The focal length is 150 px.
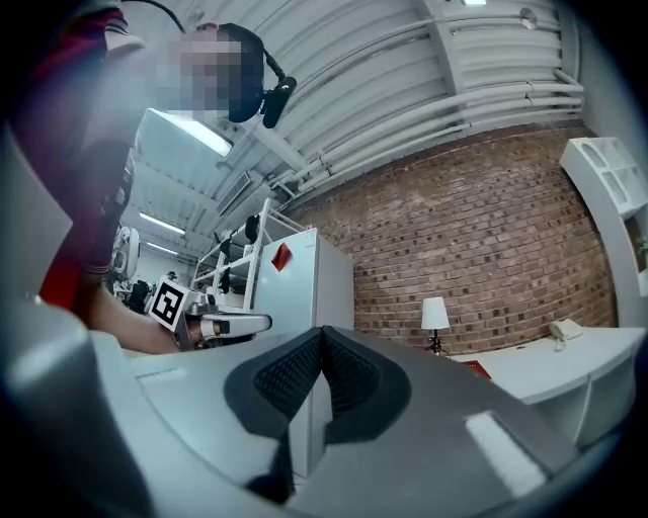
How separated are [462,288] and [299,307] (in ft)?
3.470

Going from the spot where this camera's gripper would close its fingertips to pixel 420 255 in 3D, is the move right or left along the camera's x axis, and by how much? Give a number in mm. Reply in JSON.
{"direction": "right", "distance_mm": 754}

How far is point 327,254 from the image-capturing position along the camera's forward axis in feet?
3.175

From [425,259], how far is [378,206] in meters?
0.692

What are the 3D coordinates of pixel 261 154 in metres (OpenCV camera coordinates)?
(-0.860, -1.429, 1.859)

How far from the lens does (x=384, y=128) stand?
1.130 meters

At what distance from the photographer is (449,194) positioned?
40.50 inches

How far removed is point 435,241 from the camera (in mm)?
1013

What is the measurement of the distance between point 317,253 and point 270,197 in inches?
69.32

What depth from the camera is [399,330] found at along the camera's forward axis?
978 mm

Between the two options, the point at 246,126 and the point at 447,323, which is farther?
the point at 246,126

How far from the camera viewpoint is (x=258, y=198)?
221.1cm

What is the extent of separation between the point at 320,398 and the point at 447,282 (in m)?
1.073

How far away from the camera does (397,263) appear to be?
115.3 cm

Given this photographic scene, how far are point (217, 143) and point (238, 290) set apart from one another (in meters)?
1.814

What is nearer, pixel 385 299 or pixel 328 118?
pixel 385 299

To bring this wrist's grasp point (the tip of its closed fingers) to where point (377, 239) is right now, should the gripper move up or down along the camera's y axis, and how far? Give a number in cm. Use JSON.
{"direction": "up", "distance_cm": 19.8}

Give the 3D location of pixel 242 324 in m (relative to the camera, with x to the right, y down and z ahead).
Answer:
(-0.117, 0.100, 0.198)

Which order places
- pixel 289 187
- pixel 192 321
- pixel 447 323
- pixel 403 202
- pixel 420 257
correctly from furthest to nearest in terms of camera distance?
pixel 289 187 > pixel 403 202 > pixel 420 257 > pixel 447 323 > pixel 192 321

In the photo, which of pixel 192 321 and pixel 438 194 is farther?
pixel 438 194

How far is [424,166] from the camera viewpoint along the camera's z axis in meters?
1.235

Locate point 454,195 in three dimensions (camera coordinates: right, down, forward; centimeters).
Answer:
(108.8, -49.5, 99.9)

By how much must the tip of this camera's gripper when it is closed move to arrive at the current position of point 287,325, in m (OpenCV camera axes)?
(-0.188, 0.330, 0.680)

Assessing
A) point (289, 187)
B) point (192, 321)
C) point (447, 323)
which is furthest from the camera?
point (289, 187)

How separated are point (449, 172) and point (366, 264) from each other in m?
1.166

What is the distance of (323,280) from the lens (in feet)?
2.880

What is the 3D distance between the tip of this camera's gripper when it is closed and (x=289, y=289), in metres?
0.790
